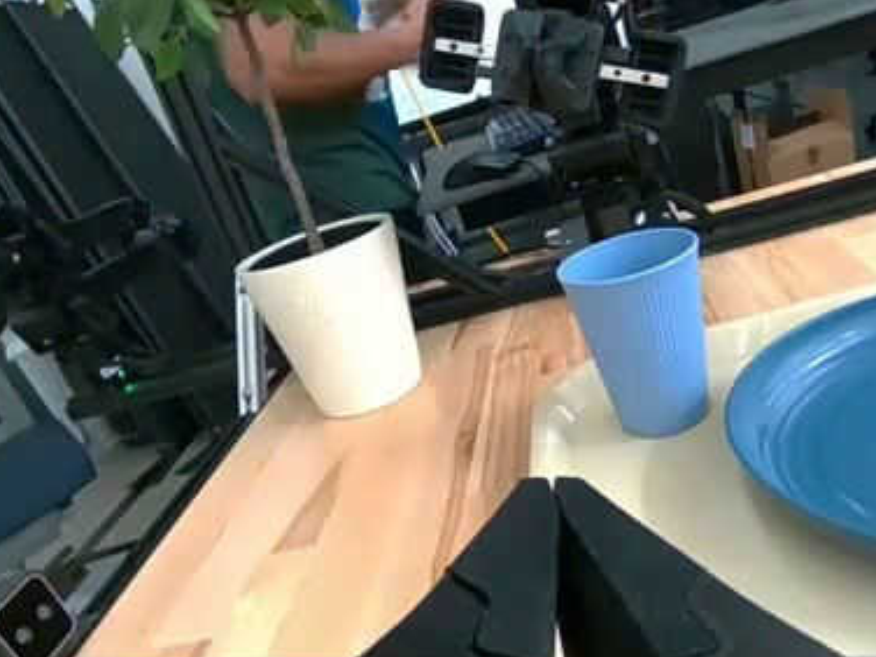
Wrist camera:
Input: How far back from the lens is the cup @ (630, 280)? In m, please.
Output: 0.404 m
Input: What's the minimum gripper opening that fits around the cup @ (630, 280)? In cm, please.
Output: 6.7 cm
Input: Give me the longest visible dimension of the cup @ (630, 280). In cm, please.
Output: 12.4 cm
